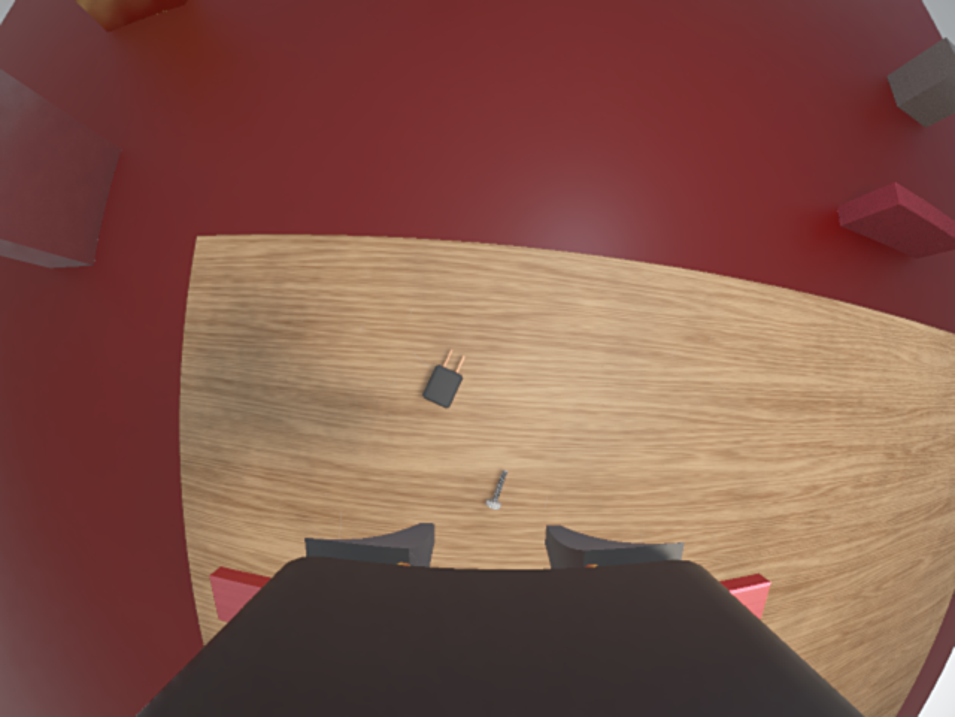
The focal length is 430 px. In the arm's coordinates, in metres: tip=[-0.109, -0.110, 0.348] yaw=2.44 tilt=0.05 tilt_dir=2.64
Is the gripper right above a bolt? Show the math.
Bolt: at (499, 487)
Going straight down, the gripper lands at: (469, 419)
Error right in the image ≈ 0.029 m
Error up in the image ≈ -0.065 m
Image right, in the arm's axes = (cos(yaw), sin(yaw)) = (cos(2.44), sin(2.44)) = (-0.764, 0.645)
Image up, in the arm's axes = (-sin(yaw), cos(yaw)) = (-0.645, -0.764)
Move = error right · image right + error up · image up = 0.029 · (-0.764, 0.645) + (-0.065) · (-0.645, -0.764) = (0.020, 0.068) m
Goal = tip + move = (-0.109, -0.110) + (0.020, 0.068) = (-0.089, -0.042) m
Distance to move = √(0.020² + 0.068²) = 0.071 m
Lined up (within 0.02 m)? 0.071 ≥ 0.02, so no
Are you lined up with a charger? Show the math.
Charger: at (443, 384)
Going straight down, the gripper lands at: (469, 419)
Error right in the image ≈ -0.025 m
Error up in the image ≈ 0.033 m
Image right, in the arm's axes = (cos(yaw), sin(yaw)) = (cos(2.44), sin(2.44)) = (-0.764, 0.645)
Image up, in the arm's axes = (-sin(yaw), cos(yaw)) = (-0.645, -0.764)
Move = error right · image right + error up · image up = -0.025 · (-0.764, 0.645) + 0.033 · (-0.645, -0.764) = (-0.002, -0.041) m
Goal = tip + move = (-0.109, -0.110) + (-0.002, -0.041) = (-0.111, -0.151) m
Distance to move = √((-0.002)² + (-0.041)²) = 0.041 m
Lined up (within 0.02 m)? 0.041 ≥ 0.02, so no
